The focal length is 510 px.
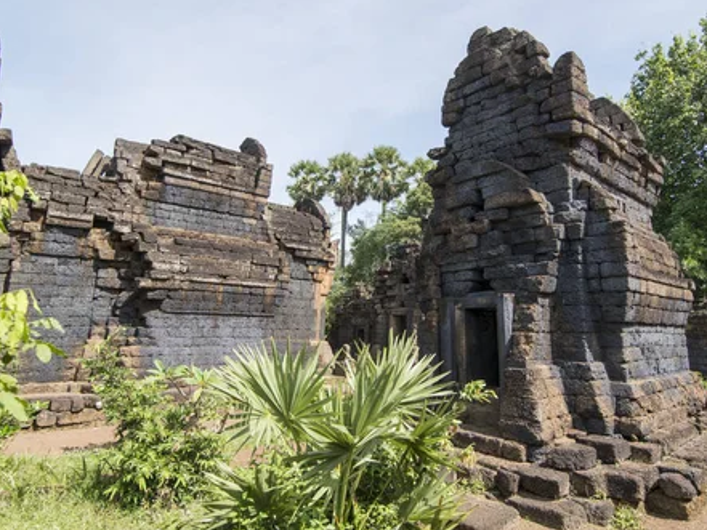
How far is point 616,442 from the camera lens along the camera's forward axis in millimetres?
6022

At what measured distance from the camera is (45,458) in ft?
22.5

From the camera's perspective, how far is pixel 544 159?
7.42m

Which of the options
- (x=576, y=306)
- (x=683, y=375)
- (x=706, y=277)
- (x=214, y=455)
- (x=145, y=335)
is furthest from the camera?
(x=706, y=277)

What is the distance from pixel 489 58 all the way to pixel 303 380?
6681mm

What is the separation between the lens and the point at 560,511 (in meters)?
5.14

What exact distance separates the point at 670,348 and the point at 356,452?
6742mm

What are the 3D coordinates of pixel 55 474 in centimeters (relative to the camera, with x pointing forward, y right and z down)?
(610, -345, 243)

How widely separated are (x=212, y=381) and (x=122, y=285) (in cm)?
767

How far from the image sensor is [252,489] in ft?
12.5

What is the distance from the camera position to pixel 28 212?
9958 mm

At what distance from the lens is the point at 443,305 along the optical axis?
8053mm

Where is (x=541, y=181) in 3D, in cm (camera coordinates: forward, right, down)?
(744, 282, -126)

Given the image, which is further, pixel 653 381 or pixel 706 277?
pixel 706 277

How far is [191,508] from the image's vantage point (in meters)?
4.22

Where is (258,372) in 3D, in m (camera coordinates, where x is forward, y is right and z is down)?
(3.84, -0.70, 0.80)

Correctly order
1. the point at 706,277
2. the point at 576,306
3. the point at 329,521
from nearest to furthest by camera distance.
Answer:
the point at 329,521 → the point at 576,306 → the point at 706,277

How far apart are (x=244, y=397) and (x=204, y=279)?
761 cm

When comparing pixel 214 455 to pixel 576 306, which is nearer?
pixel 214 455

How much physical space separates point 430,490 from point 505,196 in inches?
191

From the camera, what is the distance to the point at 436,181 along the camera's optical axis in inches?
341

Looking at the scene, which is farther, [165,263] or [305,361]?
[165,263]

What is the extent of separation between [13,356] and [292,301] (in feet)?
35.5
